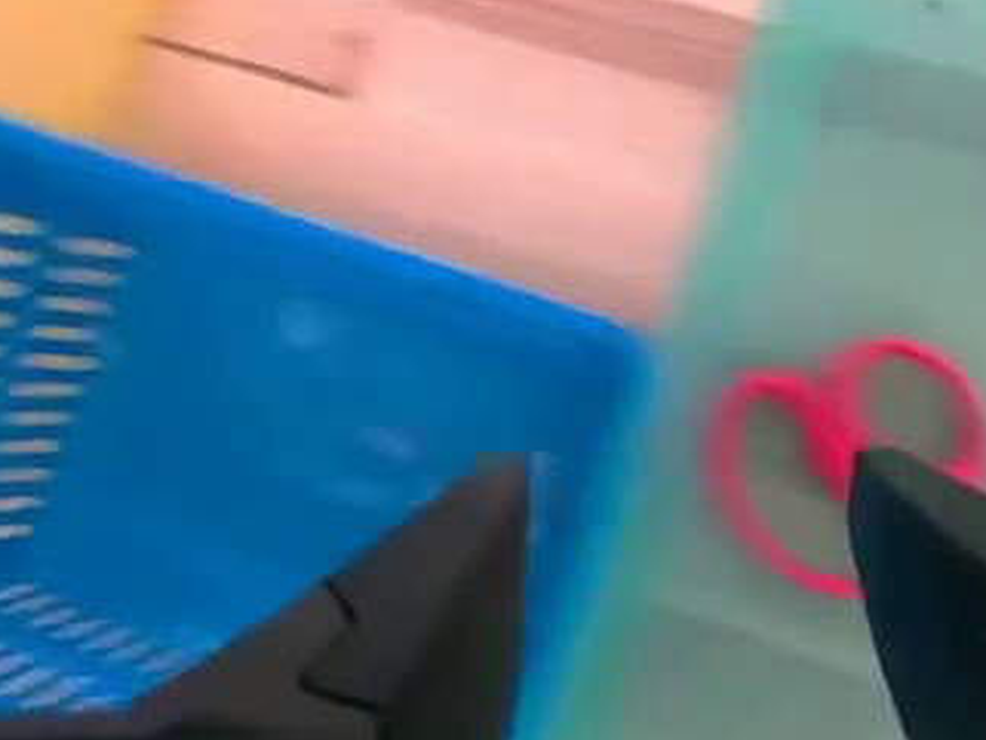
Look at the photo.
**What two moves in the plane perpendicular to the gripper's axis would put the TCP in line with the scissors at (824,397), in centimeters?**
3.4 cm right, then 3.4 cm down

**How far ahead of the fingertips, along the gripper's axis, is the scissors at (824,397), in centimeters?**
10.3 cm

